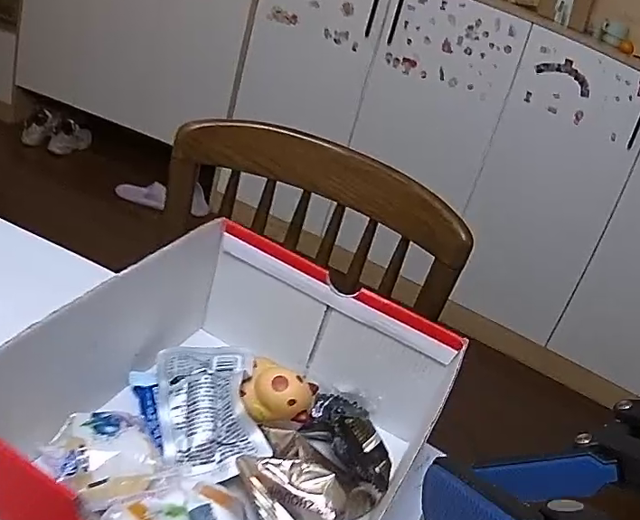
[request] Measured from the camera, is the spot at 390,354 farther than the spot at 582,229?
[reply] no
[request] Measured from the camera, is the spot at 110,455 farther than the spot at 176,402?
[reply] no
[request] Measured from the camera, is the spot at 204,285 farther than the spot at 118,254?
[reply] no
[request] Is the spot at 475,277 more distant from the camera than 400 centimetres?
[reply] no
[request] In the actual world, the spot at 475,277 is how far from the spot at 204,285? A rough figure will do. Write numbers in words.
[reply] one hundred sixty-five centimetres
